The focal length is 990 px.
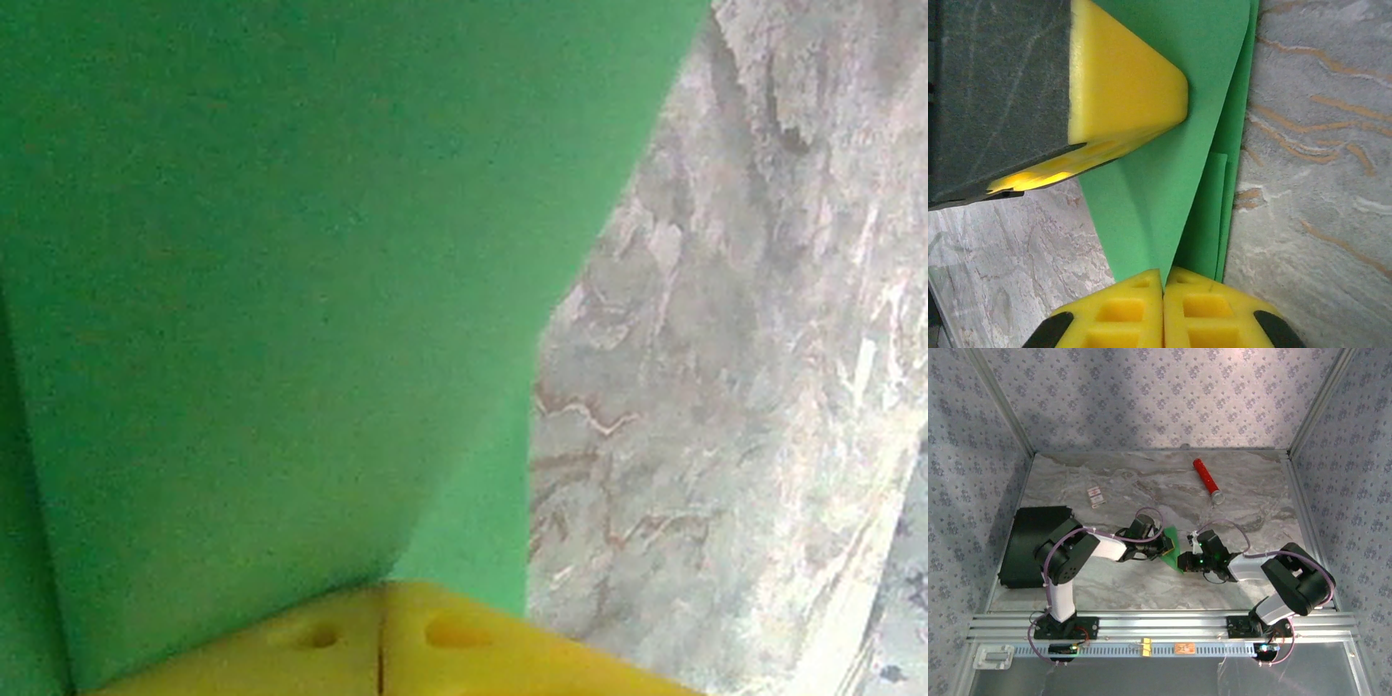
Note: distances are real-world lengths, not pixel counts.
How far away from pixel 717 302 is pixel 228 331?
0.395 feet

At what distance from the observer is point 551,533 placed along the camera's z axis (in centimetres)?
13.9

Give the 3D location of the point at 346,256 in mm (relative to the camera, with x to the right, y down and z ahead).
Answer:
(-9, -7, 71)

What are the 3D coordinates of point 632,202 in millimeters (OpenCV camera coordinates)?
(21, -19, 128)

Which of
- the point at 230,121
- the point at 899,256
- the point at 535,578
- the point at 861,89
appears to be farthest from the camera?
the point at 899,256

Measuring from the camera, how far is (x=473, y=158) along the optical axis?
77mm

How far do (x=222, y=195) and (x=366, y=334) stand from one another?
2.0cm

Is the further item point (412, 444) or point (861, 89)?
point (861, 89)

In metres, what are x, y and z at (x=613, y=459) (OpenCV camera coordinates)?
(0.022, 0.016, 0.151)

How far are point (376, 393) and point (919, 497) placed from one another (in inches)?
24.56

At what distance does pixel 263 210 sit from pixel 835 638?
0.458 metres

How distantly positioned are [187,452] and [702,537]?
0.161 meters

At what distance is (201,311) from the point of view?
0.207 ft

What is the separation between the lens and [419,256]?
7.8 cm

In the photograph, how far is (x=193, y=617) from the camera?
0.246 ft

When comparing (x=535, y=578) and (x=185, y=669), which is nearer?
(x=185, y=669)

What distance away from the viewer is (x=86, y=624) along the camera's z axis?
0.067 meters

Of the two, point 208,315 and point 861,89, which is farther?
point 861,89

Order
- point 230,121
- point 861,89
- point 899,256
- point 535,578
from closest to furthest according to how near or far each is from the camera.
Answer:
point 230,121 < point 535,578 < point 861,89 < point 899,256

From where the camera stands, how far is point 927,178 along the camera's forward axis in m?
0.313

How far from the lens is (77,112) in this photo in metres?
0.051

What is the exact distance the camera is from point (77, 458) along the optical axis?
0.201 feet

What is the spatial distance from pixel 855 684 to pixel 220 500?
0.614 metres
